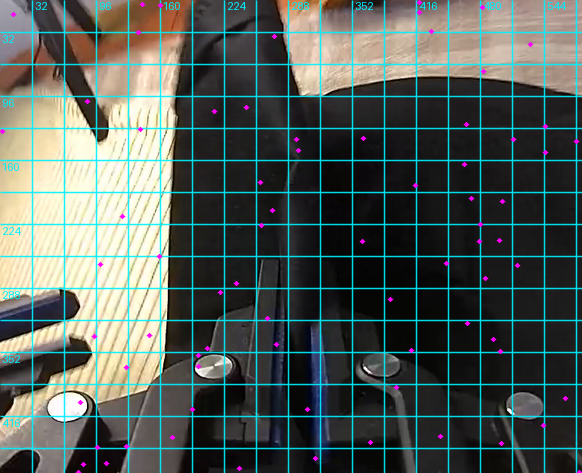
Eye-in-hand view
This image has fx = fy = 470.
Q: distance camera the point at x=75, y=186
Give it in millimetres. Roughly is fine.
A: 314
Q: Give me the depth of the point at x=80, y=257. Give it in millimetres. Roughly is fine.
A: 281
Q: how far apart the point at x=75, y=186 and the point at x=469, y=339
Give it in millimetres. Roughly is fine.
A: 284
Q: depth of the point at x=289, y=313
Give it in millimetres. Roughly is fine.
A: 103
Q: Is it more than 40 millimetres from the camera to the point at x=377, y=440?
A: Yes
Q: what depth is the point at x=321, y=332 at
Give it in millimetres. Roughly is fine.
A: 93
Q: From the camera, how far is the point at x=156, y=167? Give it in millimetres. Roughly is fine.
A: 272
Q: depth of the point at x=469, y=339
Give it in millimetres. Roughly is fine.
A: 138
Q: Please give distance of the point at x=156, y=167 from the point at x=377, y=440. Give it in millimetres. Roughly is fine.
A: 236
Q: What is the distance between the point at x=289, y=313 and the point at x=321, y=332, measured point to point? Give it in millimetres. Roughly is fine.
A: 12
